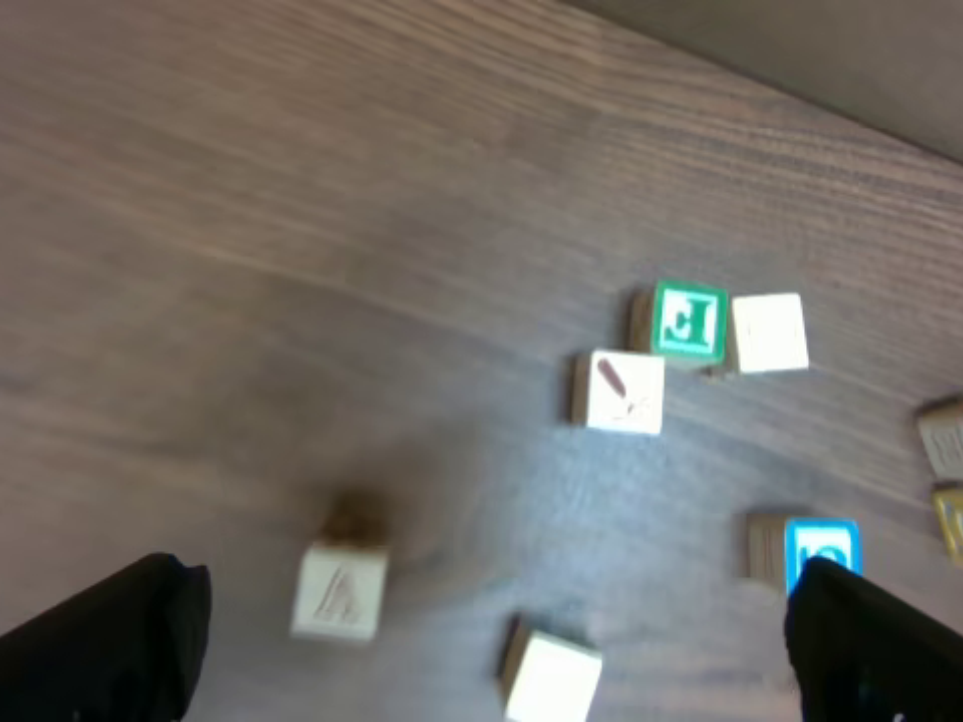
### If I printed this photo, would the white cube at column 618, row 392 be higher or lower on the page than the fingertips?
higher

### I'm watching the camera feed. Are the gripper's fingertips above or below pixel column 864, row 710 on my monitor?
above

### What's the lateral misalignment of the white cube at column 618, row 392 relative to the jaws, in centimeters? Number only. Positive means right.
+5.7

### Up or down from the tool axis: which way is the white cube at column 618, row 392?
down

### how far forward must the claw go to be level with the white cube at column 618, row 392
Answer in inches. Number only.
6.1

